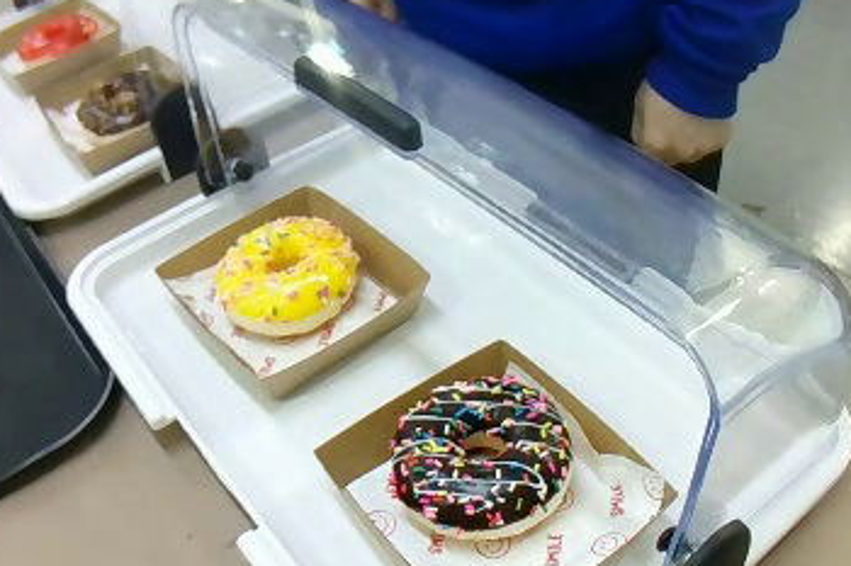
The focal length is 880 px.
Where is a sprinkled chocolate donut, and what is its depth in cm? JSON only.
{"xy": [480, 450], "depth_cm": 44.1}
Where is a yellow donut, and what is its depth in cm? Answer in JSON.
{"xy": [290, 273], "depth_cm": 55.5}
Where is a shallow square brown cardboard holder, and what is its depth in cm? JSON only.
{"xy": [387, 265], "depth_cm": 56.3}
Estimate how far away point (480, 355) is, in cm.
49.3
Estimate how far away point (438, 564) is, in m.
0.423
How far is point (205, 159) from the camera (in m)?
0.616
